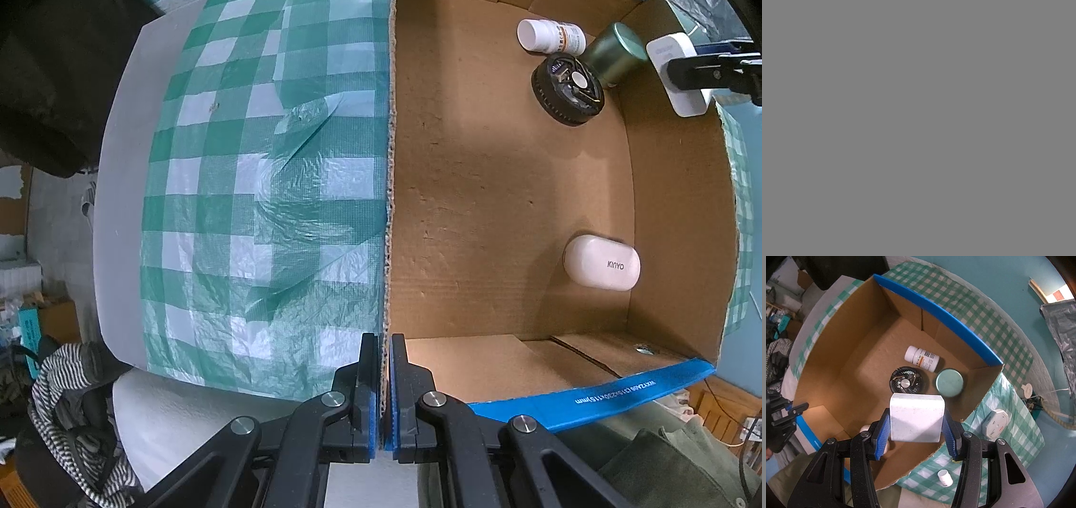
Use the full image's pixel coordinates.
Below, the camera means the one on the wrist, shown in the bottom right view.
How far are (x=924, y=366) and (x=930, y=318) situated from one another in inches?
3.18

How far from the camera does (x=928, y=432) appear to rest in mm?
110

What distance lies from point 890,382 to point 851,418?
14.1 centimetres

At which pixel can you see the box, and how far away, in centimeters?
[847,348], 21.4 centimeters

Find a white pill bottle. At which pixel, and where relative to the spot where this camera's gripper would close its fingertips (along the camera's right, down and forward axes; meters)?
[922, 358], offset (0.009, -0.074, 0.069)

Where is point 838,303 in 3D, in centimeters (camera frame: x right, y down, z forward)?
(-23.1, -22.9, 24.1)

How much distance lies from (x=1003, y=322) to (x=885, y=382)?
0.739m

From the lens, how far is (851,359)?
23.9 centimetres

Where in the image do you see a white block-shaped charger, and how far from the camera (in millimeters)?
[916,417], 108 millimeters

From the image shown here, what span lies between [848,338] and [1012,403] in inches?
15.42

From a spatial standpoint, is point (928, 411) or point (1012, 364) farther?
point (1012, 364)

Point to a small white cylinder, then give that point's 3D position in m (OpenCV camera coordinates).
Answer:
[945, 478], at (0.070, 0.229, 0.208)

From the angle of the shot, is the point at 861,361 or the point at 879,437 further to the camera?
the point at 861,361

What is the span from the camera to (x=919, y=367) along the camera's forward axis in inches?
8.34

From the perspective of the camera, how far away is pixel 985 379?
132 millimetres

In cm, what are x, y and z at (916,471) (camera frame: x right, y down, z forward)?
(0.1, 22.4, 23.6)

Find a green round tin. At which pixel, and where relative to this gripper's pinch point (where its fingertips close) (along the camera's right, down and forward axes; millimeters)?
[949, 382], offset (46, -36, 35)

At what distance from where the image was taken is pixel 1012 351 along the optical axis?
52.6 centimetres

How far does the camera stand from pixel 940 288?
0.550m

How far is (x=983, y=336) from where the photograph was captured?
544 millimetres

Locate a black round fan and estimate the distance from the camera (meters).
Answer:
(906, 382), 0.204 meters

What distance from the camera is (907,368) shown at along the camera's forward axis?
20.5cm

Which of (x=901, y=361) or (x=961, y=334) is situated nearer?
(x=961, y=334)
